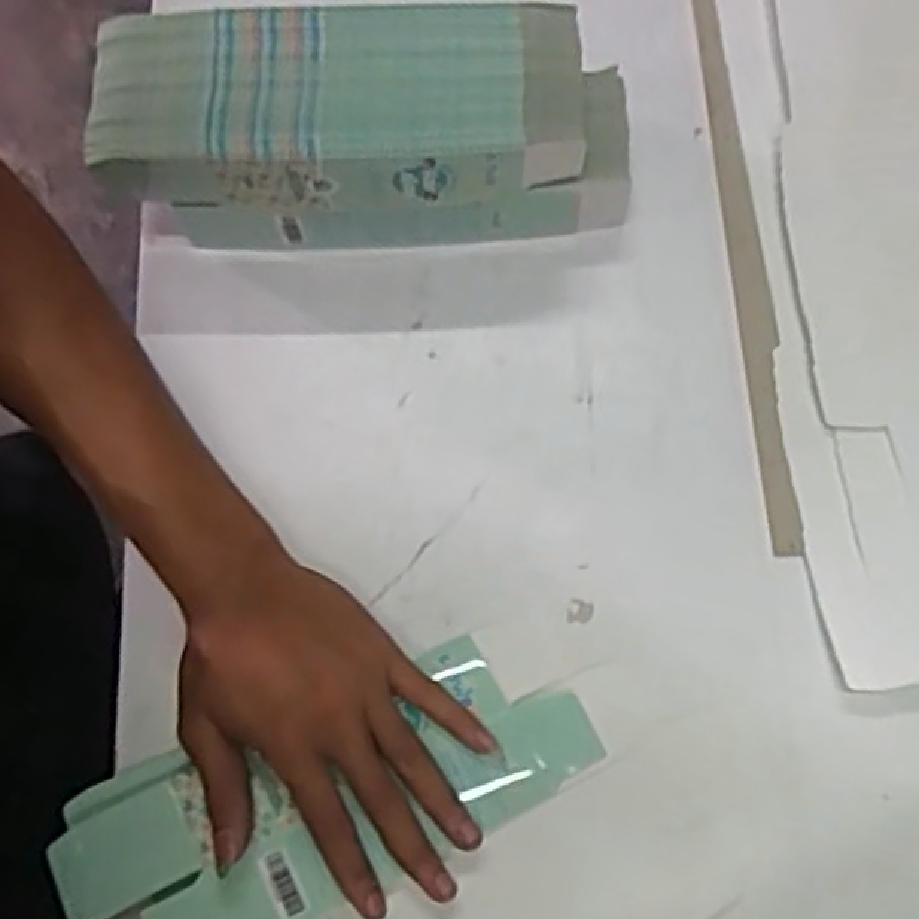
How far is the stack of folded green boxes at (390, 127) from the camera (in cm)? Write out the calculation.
Edge pixels: (83, 134), (628, 121)
True size ≈ 29.7 cm
Size in pixels = √((628 − 83)² + (134 − 121)²) = 545 px
Focal length ≈ 1030 px
Depth = focal length × true size / size in pixels = 1030 × 29.7 / 545 = 56.1 cm
